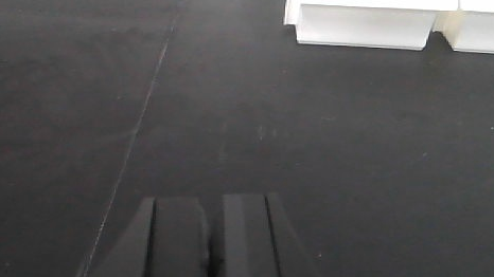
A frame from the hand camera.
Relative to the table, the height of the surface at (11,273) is 0 in.
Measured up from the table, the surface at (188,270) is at 7 in.
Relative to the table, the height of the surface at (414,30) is 1 in.
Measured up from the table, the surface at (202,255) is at 7 in.
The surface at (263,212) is 7 in above the table.
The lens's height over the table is 10 in.
